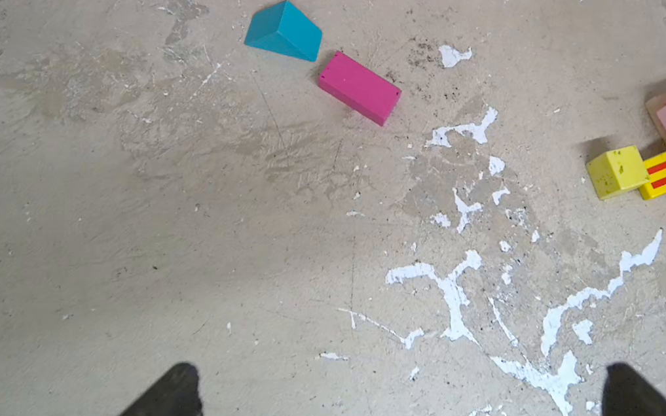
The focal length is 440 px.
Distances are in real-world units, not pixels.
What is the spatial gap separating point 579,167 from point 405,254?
16.3 centimetres

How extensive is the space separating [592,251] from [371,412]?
196 mm

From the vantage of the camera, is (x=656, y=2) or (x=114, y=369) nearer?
(x=114, y=369)

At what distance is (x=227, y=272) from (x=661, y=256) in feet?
1.074

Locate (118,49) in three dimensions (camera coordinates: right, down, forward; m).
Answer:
(-0.160, -0.115, 0.352)

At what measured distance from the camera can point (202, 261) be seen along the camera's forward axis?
12.50 inches

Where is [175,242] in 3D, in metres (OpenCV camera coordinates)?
(-0.101, 0.018, 0.320)

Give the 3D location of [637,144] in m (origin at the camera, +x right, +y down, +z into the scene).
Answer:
(0.265, -0.050, 0.344)

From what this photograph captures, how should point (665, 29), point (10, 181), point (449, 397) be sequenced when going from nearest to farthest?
point (449, 397), point (10, 181), point (665, 29)

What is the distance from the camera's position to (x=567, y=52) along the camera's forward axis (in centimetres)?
36.3

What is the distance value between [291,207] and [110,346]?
0.131m

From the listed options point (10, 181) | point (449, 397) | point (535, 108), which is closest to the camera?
point (449, 397)

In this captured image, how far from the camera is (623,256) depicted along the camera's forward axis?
322mm

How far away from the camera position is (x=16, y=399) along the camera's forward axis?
0.984 feet

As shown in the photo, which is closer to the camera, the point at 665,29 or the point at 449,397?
the point at 449,397

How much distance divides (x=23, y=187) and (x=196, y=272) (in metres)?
0.125

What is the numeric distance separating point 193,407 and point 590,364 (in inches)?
11.73

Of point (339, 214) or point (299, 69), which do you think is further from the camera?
point (299, 69)

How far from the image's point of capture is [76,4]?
0.359m

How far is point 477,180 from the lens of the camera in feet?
1.093

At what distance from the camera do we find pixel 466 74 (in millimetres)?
354

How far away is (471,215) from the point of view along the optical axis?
32.7 centimetres

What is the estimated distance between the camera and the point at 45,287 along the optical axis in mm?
313
